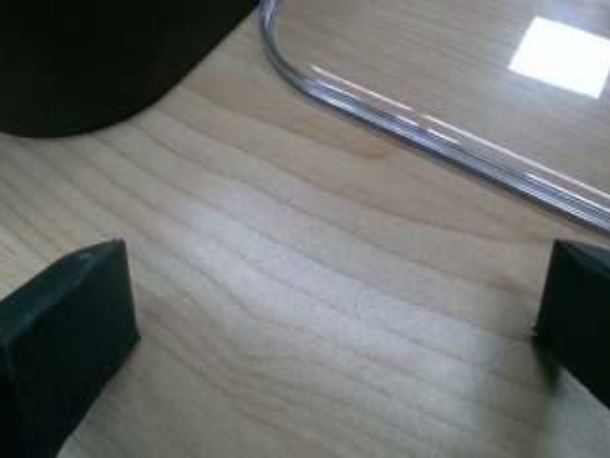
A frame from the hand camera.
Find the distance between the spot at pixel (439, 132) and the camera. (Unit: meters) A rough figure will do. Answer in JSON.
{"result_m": 0.12}
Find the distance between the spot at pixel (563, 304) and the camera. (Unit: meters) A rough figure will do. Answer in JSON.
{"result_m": 0.08}
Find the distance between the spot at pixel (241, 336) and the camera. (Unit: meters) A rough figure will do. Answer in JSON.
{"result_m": 0.09}
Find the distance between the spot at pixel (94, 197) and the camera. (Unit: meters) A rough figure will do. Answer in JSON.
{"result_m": 0.11}
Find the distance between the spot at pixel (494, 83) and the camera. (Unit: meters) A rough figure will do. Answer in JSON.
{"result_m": 0.13}
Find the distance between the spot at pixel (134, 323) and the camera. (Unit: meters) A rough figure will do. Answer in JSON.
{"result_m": 0.09}
